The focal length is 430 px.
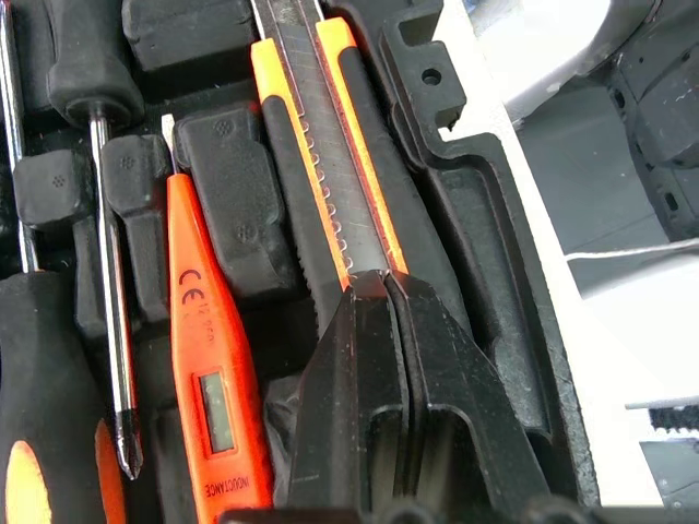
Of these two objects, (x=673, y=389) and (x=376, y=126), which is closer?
(x=376, y=126)

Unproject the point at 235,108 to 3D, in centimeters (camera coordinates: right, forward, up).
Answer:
(-3.0, 11.3, 4.0)

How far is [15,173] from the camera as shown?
0.111 metres

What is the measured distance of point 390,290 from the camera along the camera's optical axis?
0.093m

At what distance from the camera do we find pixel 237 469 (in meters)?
0.092

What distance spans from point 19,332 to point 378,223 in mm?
89

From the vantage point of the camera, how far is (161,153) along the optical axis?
0.111 m

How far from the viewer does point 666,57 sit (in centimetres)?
25.7

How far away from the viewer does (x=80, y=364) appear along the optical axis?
0.342 ft

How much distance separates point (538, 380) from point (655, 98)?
25.3cm

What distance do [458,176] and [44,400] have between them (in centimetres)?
10.9

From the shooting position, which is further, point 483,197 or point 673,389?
point 673,389

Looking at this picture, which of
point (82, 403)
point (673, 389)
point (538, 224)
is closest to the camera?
point (82, 403)

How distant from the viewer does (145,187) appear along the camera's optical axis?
0.109 metres

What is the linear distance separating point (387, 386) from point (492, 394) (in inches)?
0.62

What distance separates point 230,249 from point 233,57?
6.2 centimetres

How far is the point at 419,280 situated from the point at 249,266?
0.132ft

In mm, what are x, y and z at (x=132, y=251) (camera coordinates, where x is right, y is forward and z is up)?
(-54, 108, 3)

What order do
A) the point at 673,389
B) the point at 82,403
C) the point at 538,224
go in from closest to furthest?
the point at 82,403, the point at 538,224, the point at 673,389

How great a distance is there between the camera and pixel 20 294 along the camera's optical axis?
0.103m

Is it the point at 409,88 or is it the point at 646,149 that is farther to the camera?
the point at 646,149

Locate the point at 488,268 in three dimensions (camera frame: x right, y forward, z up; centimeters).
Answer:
(3.2, 10.0, -0.1)

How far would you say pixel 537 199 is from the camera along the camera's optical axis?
0.423 ft
